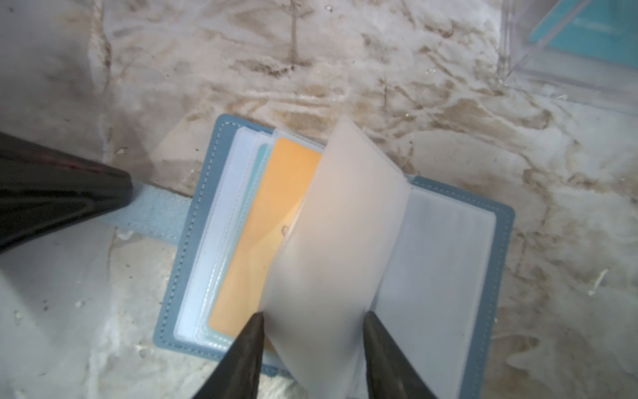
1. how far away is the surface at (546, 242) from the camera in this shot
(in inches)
Somewhere near 4.8 inches.
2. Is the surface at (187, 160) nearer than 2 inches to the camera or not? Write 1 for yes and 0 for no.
0
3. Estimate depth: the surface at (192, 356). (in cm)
Depth: 10.3 centimeters.
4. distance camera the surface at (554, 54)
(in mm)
It's roughly 122 millimeters from the lens.
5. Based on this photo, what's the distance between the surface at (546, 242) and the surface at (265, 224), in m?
Best guess: 0.152 meters.
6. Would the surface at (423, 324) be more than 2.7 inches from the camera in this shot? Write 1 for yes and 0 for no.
1
